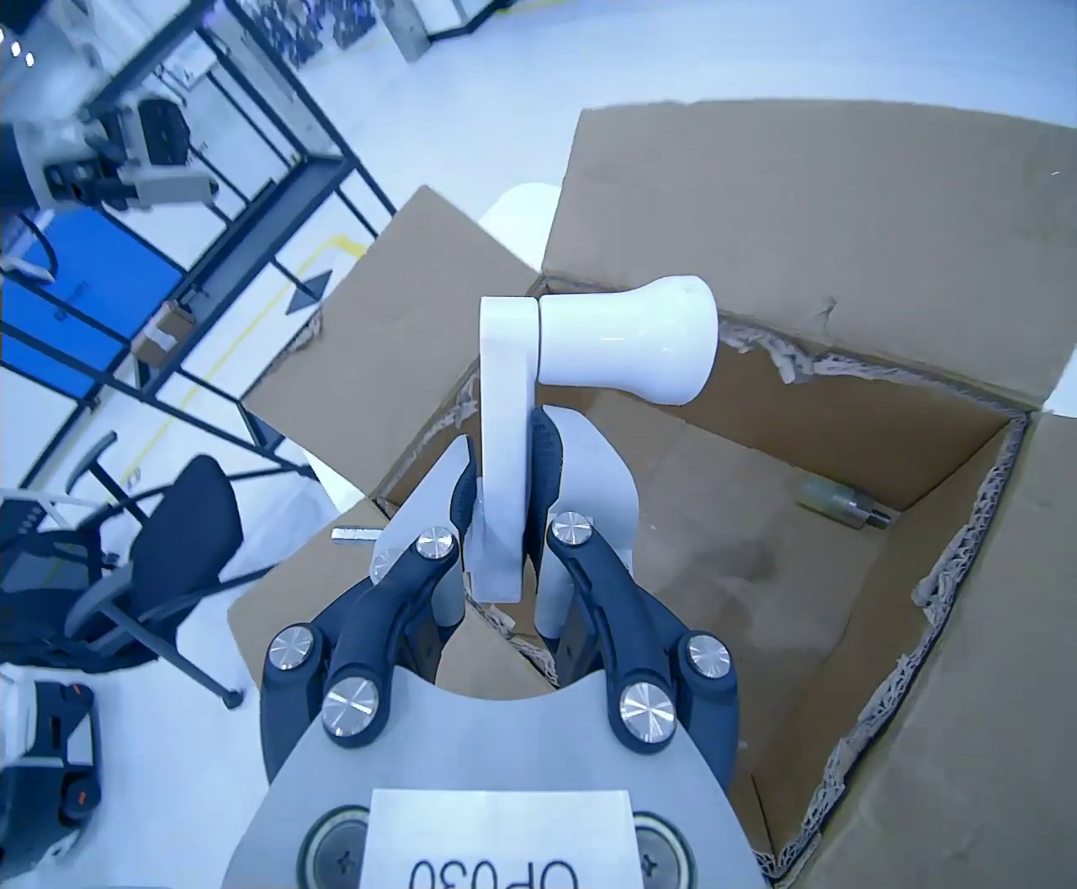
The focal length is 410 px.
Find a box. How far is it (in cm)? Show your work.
Location: (170, 325)
Endpoints: (142, 360), (184, 309)
Apparent size = sqrt((184 - 142)**2 + (360 - 309)**2) = 66 px
Actual size ~ 16.2 cm
Distance from the camera = focal length * actual size / apparent size = 410 * 16.2 / 66 = 100.6 cm
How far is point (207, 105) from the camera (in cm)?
284.7
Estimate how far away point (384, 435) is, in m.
0.31
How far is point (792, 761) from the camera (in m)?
0.21
